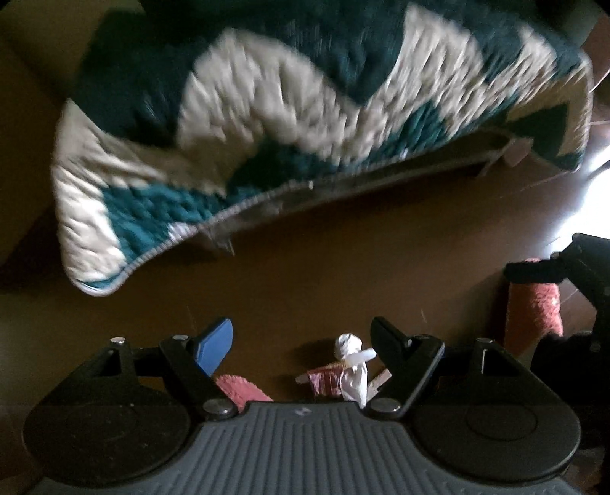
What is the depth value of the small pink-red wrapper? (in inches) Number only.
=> 16.8
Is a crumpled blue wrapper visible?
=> no
